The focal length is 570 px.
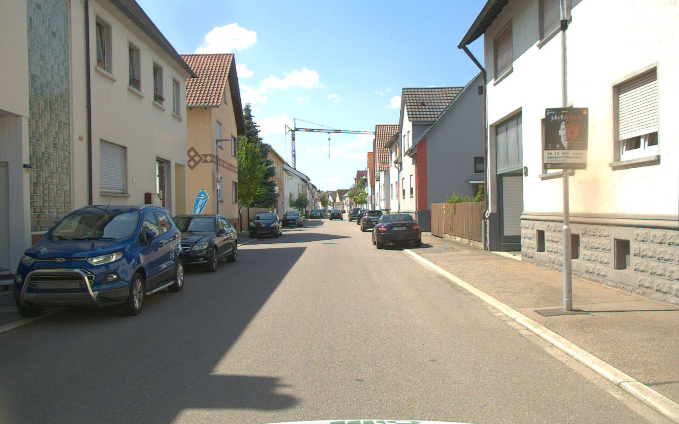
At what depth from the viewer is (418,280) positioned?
12452 mm

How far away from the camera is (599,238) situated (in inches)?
427

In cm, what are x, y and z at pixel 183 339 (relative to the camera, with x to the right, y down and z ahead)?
(-200, 154, 705)

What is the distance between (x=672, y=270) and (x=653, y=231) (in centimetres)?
72

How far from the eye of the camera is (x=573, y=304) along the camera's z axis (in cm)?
876

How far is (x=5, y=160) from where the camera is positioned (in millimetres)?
11348

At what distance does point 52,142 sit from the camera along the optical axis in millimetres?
12673

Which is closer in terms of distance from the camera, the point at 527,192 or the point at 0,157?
the point at 0,157

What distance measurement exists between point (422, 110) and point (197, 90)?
15.2 m

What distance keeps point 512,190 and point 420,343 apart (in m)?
13.4

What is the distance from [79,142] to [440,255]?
10746mm

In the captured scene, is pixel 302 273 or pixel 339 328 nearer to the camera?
pixel 339 328

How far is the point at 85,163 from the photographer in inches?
554

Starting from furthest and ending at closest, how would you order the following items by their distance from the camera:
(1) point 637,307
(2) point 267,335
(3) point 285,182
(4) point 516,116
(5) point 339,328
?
(3) point 285,182 → (4) point 516,116 → (1) point 637,307 → (5) point 339,328 → (2) point 267,335

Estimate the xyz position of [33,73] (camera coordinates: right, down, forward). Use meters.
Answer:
(-6.50, -2.69, 11.89)

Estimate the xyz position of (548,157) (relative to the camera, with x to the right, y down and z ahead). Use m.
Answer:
(2.88, -0.69, 8.09)

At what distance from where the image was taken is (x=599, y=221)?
1071 centimetres

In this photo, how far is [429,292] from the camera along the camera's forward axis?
35.2ft

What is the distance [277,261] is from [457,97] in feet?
70.3

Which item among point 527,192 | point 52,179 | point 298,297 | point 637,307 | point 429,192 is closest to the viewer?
point 637,307

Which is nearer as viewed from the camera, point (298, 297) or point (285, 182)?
point (298, 297)

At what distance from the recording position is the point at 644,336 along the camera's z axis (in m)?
6.46

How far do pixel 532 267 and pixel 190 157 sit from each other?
1975cm
